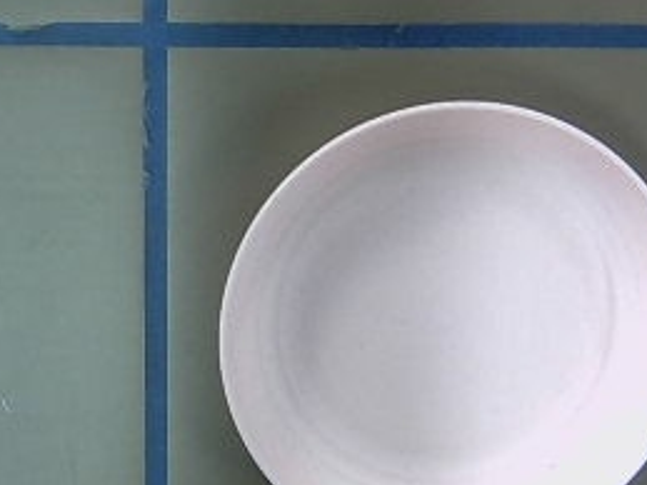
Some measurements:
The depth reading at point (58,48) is 18.4 in.
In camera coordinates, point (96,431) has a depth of 20.0 in.
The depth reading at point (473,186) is 19.4 in.
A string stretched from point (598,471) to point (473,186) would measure 5.3 in.
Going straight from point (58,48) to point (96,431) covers 6.6 in.
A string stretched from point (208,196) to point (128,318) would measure 2.5 in.
